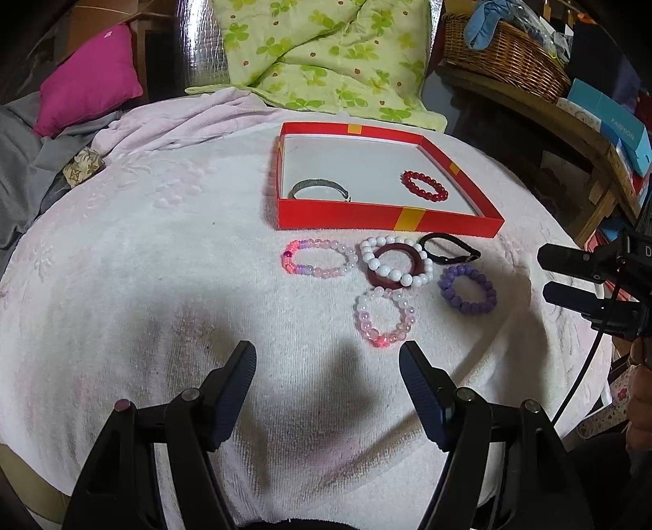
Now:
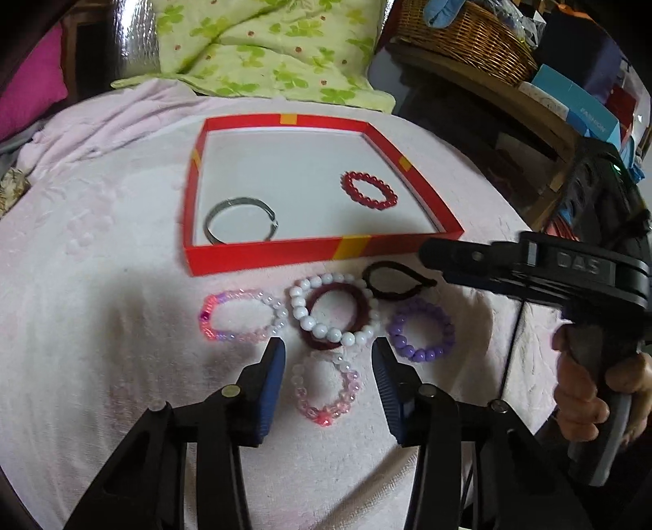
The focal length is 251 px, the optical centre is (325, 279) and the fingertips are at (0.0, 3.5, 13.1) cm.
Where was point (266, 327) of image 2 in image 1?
[339, 268]
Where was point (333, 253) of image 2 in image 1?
[396, 221]
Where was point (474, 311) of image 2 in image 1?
[513, 284]
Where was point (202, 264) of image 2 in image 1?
[288, 218]
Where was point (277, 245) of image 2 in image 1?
[351, 206]
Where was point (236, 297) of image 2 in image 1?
[314, 244]
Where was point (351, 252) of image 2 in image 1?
[410, 222]
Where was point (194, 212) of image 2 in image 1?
[280, 185]
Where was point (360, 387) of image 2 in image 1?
[415, 321]
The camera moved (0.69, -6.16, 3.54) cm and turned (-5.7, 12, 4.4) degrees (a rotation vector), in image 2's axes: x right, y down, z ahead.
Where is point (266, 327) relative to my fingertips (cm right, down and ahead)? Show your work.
Same point in image 1: (339, 268)
Lens distortion: small
With the camera's turn undone = (339, 268) rotated by (5.7, -12, -4.4) degrees = (284, 243)
Shift in y = 243 - 327 = -84 px
Pixels from centre = 243 - 279 = -36 px
Depth = (focal length * move down - pixels from centre * move ahead) / shift = (251 * (-6.16) - (-36) * 3.54) / (-84) = (-1546.16 - (-127.44)) / (-84) = -1418.72 / (-84) = 16.9 cm
Right of the camera = (x - centre x) * depth / focal length = (266 - 325) * 16.9 / 251 = -4.0 cm
Down from the camera = (y - centre y) * depth / focal length = (327 - 279) * 16.9 / 251 = 3.2 cm
Offset = (right, down, depth) - fingertips = (-4.0, 3.2, 16.9) - (0.0, 3.5, 13.1) = (-4.0, -0.3, 3.8) cm
Would the fingertips close on that exact spot? no
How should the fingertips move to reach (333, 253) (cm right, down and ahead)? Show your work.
Same point in image 1: (396, 221)
Lens distortion: small
With the camera's turn undone = (396, 221) rotated by (5.7, -12, -4.4) degrees = (337, 193)
Shift in y = 193 - 253 = -60 px
Pixels from centre = 193 - 279 = -86 px
Depth = (focal length * move down - pixels from centre * move ahead) / shift = (251 * (-6.16) - (-86) * 3.54) / (-60) = (-1546.16 - (-304.44)) / (-60) = -1241.72 / (-60) = 20.7 cm
Right of the camera = (x - centre x) * depth / focal length = (333 - 325) * 20.7 / 251 = 0.7 cm
Down from the camera = (y - centre y) * depth / focal length = (253 - 279) * 20.7 / 251 = -2.1 cm
Offset = (right, down, depth) - fingertips = (0.7, -2.1, 20.7) - (0.0, 3.5, 13.1) = (0.7, -5.6, 7.6) cm
Would the fingertips close on that exact spot? no
